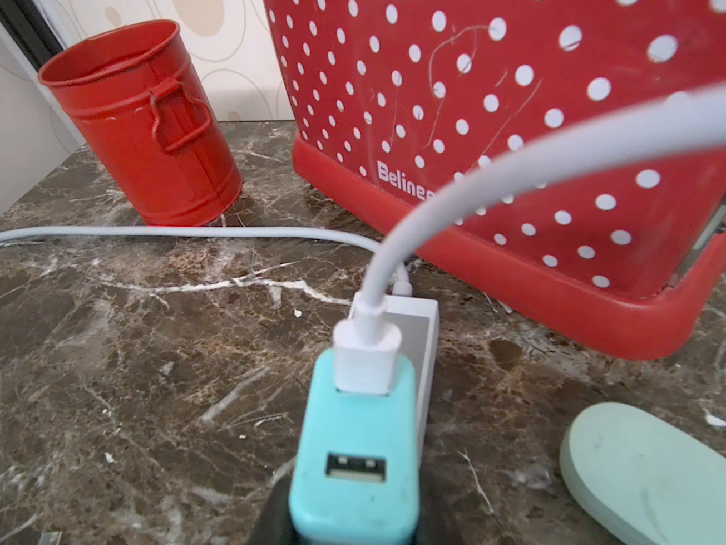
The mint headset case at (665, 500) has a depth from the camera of 4.9 inches.
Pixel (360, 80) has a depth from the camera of 7.6 inches.
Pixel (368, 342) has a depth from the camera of 3.0 inches.
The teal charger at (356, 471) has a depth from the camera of 3.0 inches.
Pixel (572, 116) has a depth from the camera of 5.1 inches.
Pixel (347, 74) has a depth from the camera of 7.8 inches.
